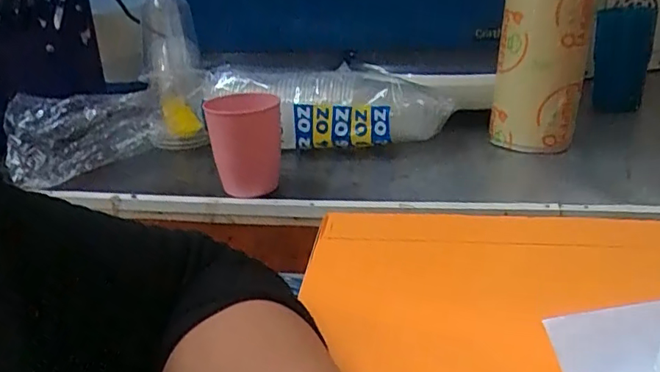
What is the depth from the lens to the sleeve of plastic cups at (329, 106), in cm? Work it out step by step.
Edges: (204, 98), (442, 95)
Physical size across the line of sight ≈ 29.7 cm
Size in pixels = √((442 - 204)² + (98 - 95)²) = 238 px
Focal length ≈ 550 px
Depth = focal length · physical size / size in pixels = 550 · 29.7 / 238 = 68.6 cm
